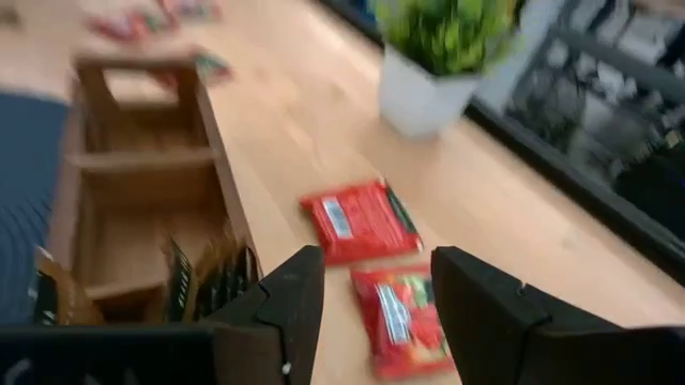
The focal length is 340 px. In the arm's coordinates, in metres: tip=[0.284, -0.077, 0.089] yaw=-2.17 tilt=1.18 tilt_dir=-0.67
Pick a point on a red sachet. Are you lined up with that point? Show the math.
Red sachet: at (362, 222)
Spot straight below the gripper: (326, 377)
Gap right in the image ≈ 0.020 m
Gap up in the image ≈ 0.105 m
Image right, in the arm's axes = (cos(yaw), sin(yaw)) = (cos(-2.17), sin(-2.17)) = (-0.564, -0.826)
Image up, in the arm's axes = (-sin(yaw), cos(yaw)) = (0.826, -0.564)
Move = gap right × image right + gap up × image up = 0.020 × (-0.564, -0.826) + 0.105 × (0.826, -0.564) = (0.075, -0.076) m
New position = tip + move = (0.284, -0.077) + (0.075, -0.076) = (0.359, -0.153) m
Distance to move = √(0.075² + (-0.076)²) = 0.107 m
Lined up (within 0.02 m)? 0.107 ≥ 0.02, so no
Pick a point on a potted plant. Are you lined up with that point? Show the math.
Potted plant: at (447, 36)
Spot straight below the gripper: (326, 377)
Gap right in the image ≈ 0.064 m
Gap up in the image ≈ 0.195 m
Image right, in the arm's axes = (cos(yaw), sin(yaw)) = (cos(-2.17), sin(-2.17)) = (-0.564, -0.826)
Image up, in the arm's axes = (-sin(yaw), cos(yaw)) = (0.826, -0.564)
Move = gap right × image right + gap up × image up = 0.064 × (-0.564, -0.826) + 0.195 × (0.826, -0.564) = (0.125, -0.163) m
New position = tip + move = (0.284, -0.077) + (0.125, -0.163) = (0.409, -0.240) m
Distance to move = √(0.125² + (-0.163)²) = 0.205 m
Lined up (within 0.02 m)? 0.205 ≥ 0.02, so no
